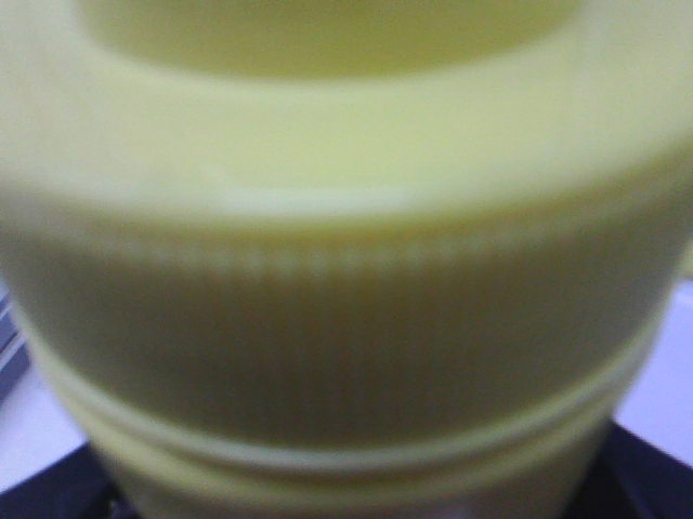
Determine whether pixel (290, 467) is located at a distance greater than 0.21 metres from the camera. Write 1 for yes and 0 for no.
0

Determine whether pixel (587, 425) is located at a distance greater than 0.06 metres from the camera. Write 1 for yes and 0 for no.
1

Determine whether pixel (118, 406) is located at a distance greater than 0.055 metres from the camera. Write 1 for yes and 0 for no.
1

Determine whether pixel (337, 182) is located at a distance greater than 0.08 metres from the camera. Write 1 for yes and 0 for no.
1

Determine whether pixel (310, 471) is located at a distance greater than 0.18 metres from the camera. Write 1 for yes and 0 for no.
0

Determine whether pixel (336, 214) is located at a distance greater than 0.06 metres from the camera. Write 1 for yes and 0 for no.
1

